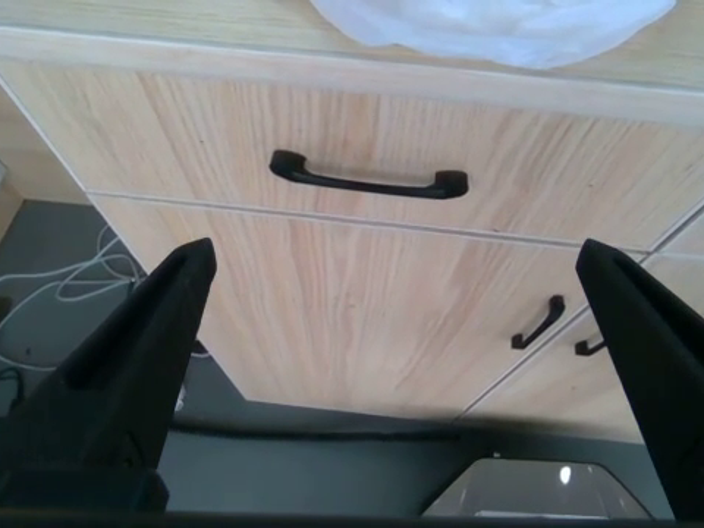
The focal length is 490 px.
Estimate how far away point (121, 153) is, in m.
0.326
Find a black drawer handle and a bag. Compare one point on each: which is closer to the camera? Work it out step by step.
Black drawer handle: pixel (585, 351), depth: about 54.9 cm
Bag: pixel (530, 34), depth: about 21.7 cm
Comparison: 21.7 < 54.9
Answer: bag
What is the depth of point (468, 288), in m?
0.456
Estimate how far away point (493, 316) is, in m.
0.508
